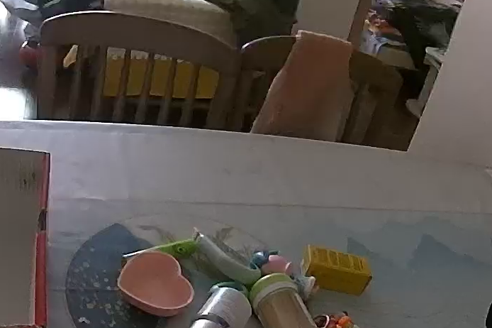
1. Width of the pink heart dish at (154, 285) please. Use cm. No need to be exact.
About 8cm
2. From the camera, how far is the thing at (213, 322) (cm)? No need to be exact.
About 46cm
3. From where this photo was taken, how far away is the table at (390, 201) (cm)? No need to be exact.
About 75cm
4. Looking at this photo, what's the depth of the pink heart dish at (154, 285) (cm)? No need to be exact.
About 51cm
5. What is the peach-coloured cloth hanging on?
The back of the right-hand chair
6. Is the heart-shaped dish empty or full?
Empty
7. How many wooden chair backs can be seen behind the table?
There are two wooden chair backs.
